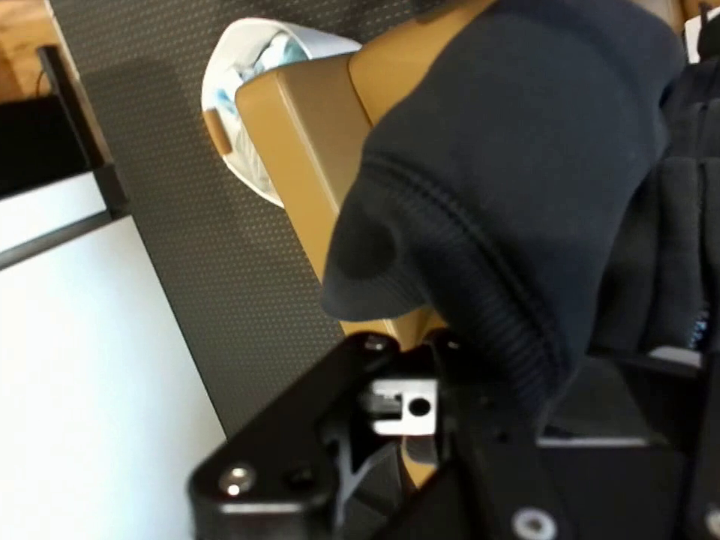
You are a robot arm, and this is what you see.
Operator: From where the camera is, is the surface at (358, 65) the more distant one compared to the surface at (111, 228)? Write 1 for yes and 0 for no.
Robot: 0
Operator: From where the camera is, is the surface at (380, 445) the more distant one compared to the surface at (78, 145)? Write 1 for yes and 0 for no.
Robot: 0
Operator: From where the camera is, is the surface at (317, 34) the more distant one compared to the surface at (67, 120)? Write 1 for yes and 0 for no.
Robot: 0
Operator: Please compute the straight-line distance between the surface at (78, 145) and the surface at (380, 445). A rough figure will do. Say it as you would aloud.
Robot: One hundred eighty-nine centimetres
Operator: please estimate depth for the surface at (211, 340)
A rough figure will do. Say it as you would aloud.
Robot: One hundred ninety-one centimetres
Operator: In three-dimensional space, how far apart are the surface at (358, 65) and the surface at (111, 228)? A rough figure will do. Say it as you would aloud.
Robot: One hundred five centimetres
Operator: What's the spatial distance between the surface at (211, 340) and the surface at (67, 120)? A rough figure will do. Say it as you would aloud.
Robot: Eighty-one centimetres
